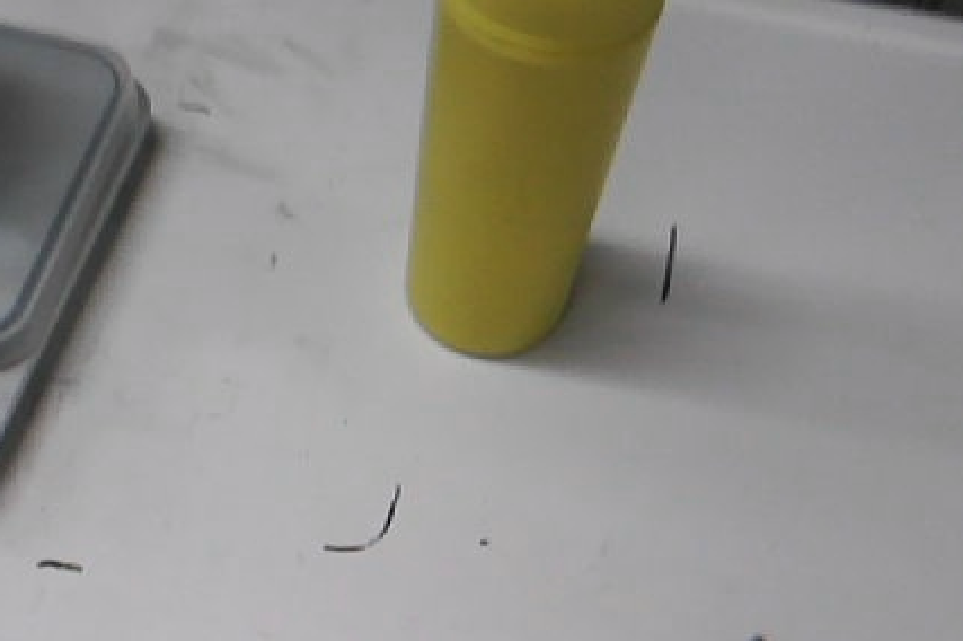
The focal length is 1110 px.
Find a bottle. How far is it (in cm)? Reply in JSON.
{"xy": [540, 41], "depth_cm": 28.5}
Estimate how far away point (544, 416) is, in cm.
41.3
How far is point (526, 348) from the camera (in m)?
0.425
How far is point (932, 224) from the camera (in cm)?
45.7
